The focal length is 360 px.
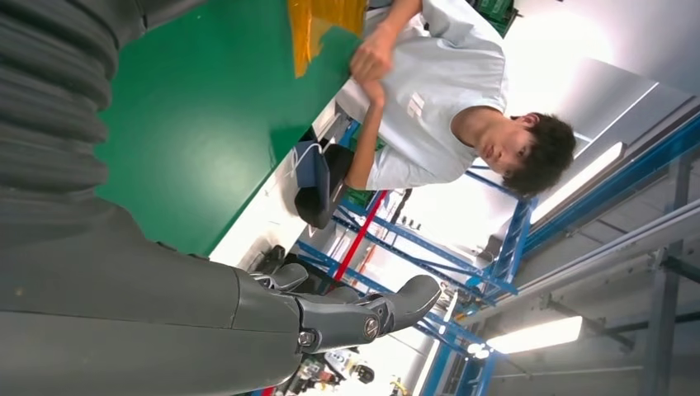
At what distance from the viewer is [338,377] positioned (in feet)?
12.977

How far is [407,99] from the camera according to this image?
3.353 feet

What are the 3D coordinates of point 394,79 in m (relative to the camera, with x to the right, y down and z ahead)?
(0.136, -0.354, 1.027)

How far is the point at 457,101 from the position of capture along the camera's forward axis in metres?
0.965

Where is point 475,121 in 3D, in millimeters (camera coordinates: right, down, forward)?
(334, -209, 927)

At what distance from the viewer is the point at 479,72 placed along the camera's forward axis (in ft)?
3.094

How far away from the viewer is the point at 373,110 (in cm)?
105.5

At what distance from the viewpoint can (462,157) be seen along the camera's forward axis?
1059 mm

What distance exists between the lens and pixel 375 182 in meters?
1.184

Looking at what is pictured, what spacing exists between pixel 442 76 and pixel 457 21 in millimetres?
138

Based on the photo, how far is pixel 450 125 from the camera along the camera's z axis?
3.270 ft

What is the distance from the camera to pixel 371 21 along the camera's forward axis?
1036 millimetres

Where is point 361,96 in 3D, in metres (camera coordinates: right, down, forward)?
(0.039, -0.313, 1.061)
